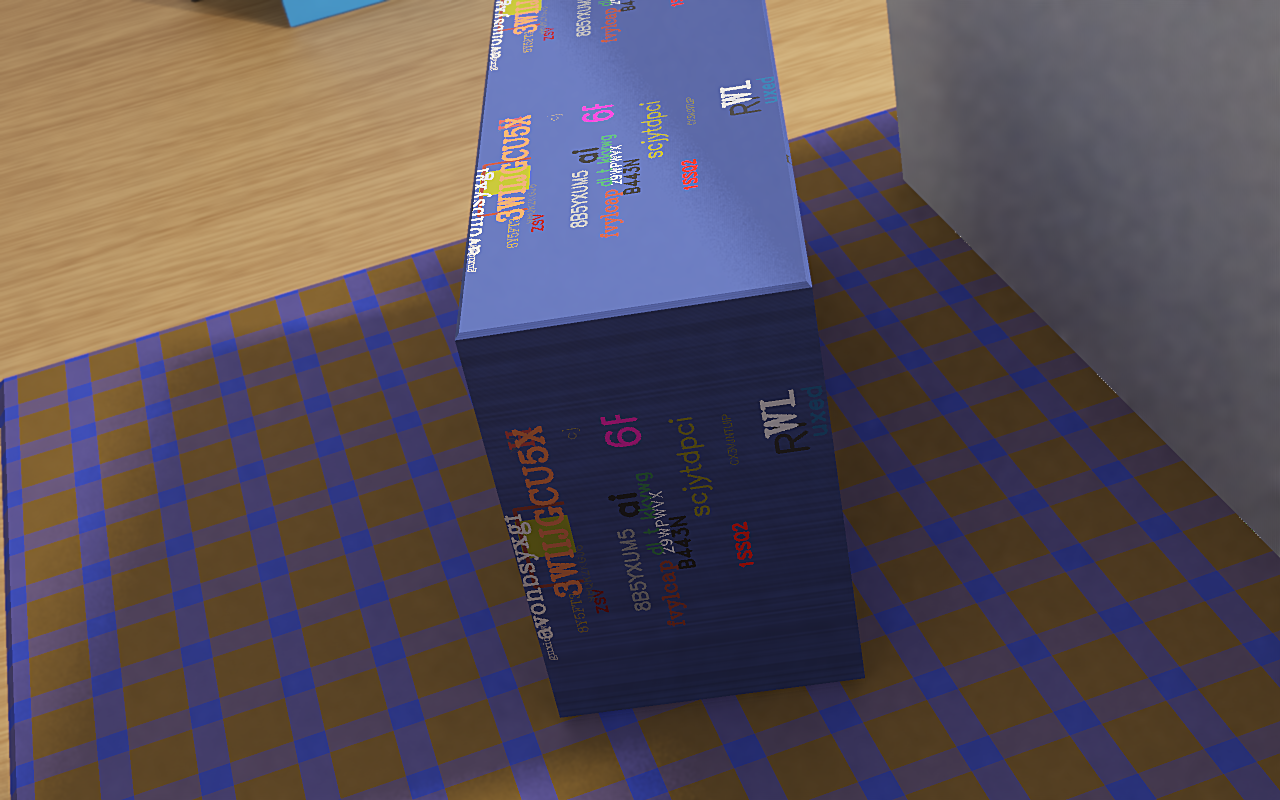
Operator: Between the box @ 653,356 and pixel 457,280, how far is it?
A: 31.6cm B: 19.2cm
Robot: B
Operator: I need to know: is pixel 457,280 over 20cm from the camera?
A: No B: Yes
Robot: B
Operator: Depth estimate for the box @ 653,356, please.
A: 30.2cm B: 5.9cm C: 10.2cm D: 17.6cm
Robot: A
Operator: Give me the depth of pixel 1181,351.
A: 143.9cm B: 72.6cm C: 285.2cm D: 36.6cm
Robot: D
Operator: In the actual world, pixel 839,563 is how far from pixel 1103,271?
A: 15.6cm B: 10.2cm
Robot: B
